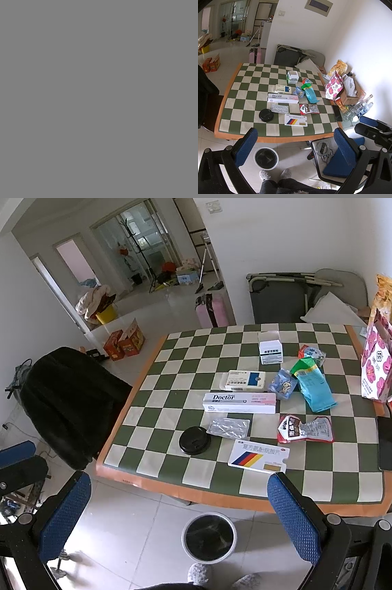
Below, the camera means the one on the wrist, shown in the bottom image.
(1) The black cup lid at x=194, y=440 less wide than 0.05m?
Solution: nope
(2) Compute the depth of the blue-green bag at x=314, y=385 in camera coordinates.
Solution: approx. 0.417m
(3) Which one is closer to the lens, the flat pill box at x=258, y=456 or the foil blister pack at x=229, y=427, in this image?
Solution: the flat pill box
(4) How far away does the red wrapper at x=306, y=429 sit from the point where this was shot?
Solution: approx. 0.387m
